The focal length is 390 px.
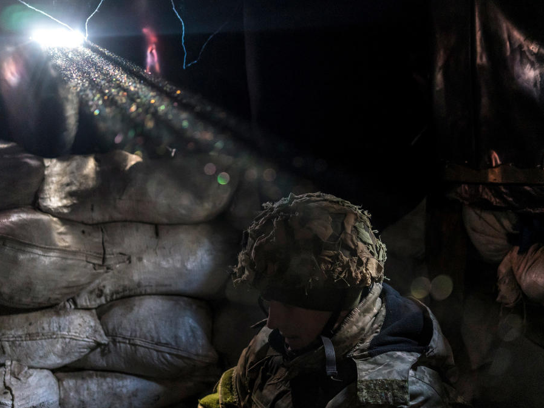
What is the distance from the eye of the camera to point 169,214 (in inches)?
125

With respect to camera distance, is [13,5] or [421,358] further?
[13,5]

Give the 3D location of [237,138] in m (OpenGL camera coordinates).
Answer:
(-0.29, 0.56, -3.43)

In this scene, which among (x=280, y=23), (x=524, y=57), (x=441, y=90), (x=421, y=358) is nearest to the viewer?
(x=421, y=358)

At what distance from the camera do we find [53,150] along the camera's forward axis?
3.46 metres

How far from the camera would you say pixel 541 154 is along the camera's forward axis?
1.92m

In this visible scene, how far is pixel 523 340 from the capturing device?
7.34 feet

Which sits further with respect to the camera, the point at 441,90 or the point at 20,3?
the point at 20,3

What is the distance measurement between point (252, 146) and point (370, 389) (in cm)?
237

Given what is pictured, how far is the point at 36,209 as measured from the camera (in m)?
3.11

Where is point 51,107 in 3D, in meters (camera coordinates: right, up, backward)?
(-1.78, 0.78, -3.39)

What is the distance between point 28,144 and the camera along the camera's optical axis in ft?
11.3

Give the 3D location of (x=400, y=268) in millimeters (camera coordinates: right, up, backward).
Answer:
(1064, -536, -3183)

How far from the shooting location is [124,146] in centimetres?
361

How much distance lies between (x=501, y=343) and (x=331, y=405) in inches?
63.8

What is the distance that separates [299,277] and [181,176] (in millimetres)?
1950

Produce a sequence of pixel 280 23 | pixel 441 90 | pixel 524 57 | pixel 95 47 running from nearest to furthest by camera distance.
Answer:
pixel 524 57
pixel 441 90
pixel 280 23
pixel 95 47

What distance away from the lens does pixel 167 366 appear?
3.11 meters

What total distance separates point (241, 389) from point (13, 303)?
77.5 inches

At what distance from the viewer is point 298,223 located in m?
1.55

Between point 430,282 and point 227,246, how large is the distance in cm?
167

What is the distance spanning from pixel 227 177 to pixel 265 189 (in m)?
0.32

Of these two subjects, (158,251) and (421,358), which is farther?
(158,251)
